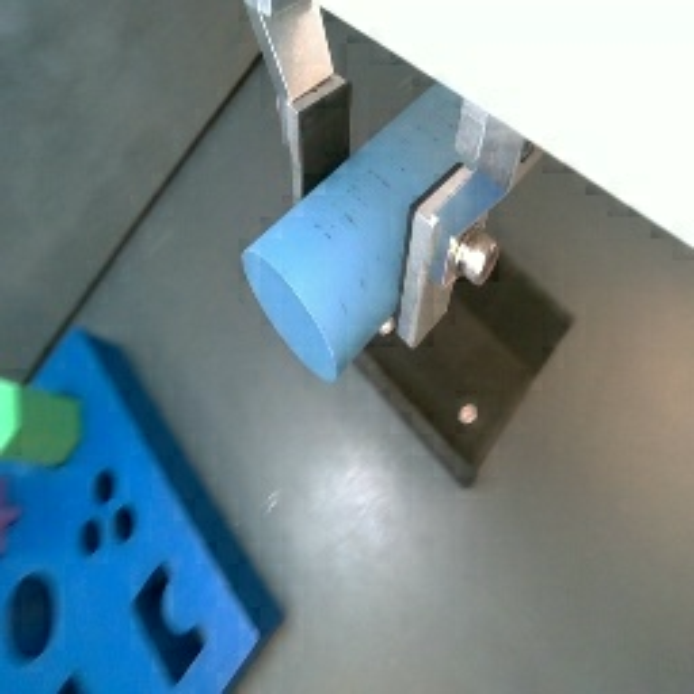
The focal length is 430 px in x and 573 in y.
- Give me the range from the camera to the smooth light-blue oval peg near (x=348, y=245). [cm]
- Somewhere near 13.3 centimeters.
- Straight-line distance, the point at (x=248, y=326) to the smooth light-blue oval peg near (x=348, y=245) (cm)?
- They're about 23.5 centimeters apart.
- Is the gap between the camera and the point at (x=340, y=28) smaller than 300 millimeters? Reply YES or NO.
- NO
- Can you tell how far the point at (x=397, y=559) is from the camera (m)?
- Roughly 0.296 meters.
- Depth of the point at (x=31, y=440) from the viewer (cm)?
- The point at (x=31, y=440) sits about 27.7 centimeters away.
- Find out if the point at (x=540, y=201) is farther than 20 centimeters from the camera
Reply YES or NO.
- YES
